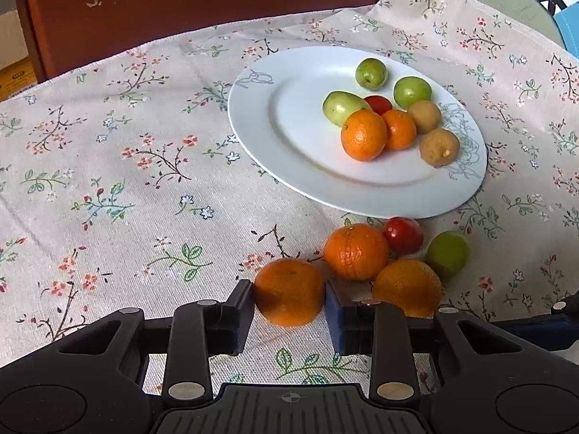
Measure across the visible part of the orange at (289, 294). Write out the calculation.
Actual size: about 2.9 cm
Edge pixels: (289, 258), (289, 326)
Size in the image = 326 - 258 = 68 px
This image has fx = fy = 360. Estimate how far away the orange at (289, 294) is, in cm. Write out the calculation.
Distance = focal length * actual size / size in the image = 360 * 2.9 / 68 = 15.4 cm
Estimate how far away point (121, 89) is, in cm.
27.7
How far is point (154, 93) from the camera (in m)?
0.27
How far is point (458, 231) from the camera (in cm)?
21.4
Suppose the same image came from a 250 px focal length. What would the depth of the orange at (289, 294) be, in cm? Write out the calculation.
Distance = focal length * actual size / size in the image = 250 * 2.9 / 68 = 10.7 cm
